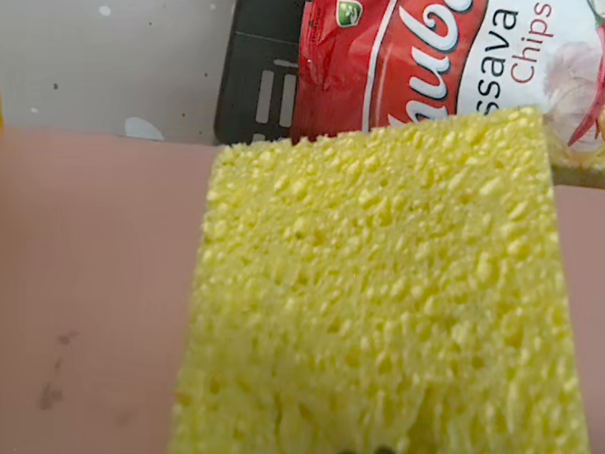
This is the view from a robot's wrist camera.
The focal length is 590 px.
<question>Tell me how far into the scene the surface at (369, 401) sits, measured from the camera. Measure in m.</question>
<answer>The surface at (369, 401) appears at a camera distance of 0.10 meters.</answer>
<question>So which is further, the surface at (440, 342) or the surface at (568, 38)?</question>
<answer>Between the surface at (440, 342) and the surface at (568, 38), the more distant from the lens is the surface at (568, 38).</answer>
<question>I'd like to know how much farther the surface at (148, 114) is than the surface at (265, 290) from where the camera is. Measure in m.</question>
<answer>From the viewpoint, the surface at (148, 114) is farther than the surface at (265, 290) by approximately 0.35 meters.</answer>
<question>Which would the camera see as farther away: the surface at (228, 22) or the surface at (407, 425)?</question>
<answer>Depth comparison of the surface at (228, 22) and the surface at (407, 425): the farther is the surface at (228, 22).</answer>
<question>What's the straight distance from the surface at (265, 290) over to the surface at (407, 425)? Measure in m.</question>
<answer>As the crow flies, the surface at (265, 290) to the surface at (407, 425) is 0.03 meters.</answer>
